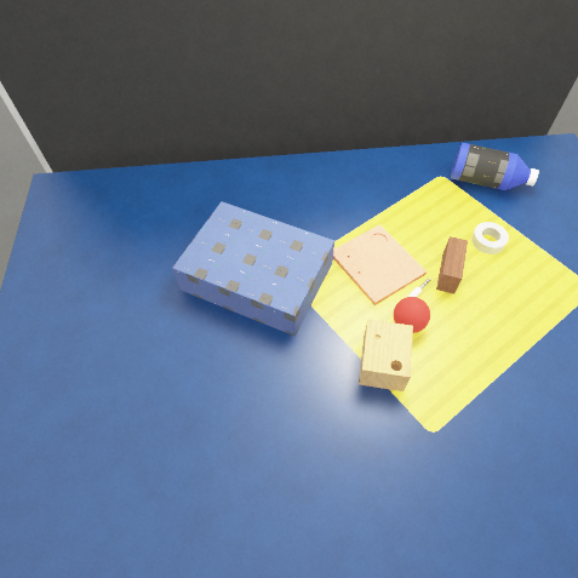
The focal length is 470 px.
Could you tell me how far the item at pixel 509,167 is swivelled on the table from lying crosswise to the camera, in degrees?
19

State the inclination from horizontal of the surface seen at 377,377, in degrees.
88

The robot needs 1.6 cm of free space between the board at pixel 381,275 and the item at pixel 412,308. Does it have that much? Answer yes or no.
yes

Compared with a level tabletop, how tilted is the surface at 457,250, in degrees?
0

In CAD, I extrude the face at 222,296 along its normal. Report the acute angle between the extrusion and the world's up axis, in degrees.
90

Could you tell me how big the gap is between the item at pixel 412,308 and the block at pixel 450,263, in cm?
5.7

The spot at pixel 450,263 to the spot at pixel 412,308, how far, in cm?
11.9

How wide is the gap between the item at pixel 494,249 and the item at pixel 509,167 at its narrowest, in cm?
9.0

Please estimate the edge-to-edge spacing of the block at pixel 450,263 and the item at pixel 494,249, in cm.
3.7

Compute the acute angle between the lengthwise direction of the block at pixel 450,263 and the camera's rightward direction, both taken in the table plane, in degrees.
72

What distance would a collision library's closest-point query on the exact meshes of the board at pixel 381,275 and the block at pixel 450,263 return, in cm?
2.1

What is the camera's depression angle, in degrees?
57

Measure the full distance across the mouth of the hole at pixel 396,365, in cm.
1.6

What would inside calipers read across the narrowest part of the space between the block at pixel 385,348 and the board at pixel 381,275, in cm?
5.8

